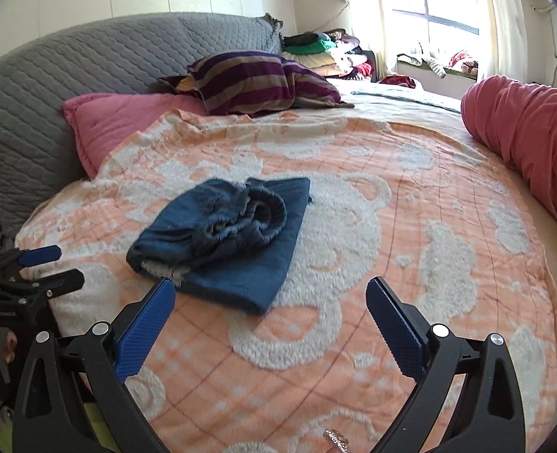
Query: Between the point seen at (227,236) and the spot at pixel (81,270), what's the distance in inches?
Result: Approx. 10.0 inches
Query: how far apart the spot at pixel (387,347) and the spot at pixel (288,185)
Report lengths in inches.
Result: Approx. 10.3 inches
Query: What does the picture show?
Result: A black gripper with blue pads reaches over a bed with a patterned orange and white cover, a crumpled dark blue garment and several pillows, with piled clothes near a window.
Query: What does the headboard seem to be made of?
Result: Quilted grey fabric
